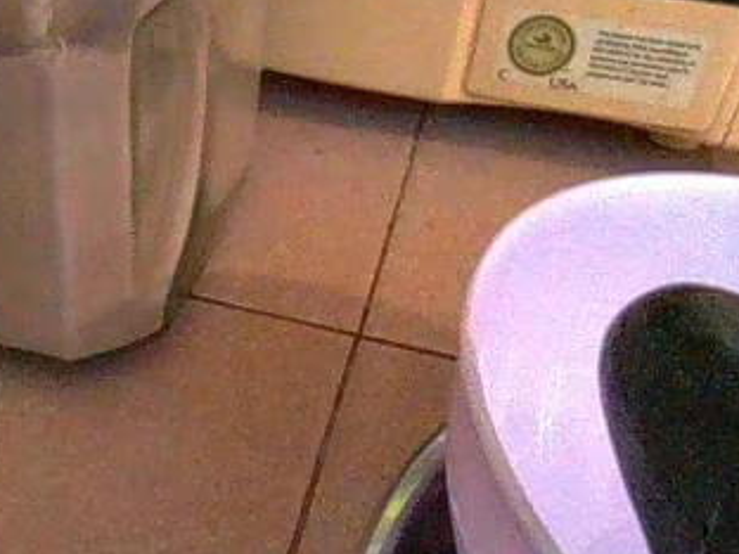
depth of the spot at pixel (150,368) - 22.7 centimeters
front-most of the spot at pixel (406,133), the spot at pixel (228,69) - the spot at pixel (228,69)
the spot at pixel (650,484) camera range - 9.6 centimeters
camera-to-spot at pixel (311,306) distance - 25.1 centimeters
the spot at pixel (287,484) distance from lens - 20.6 centimeters
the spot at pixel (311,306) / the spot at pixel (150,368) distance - 4.7 centimeters
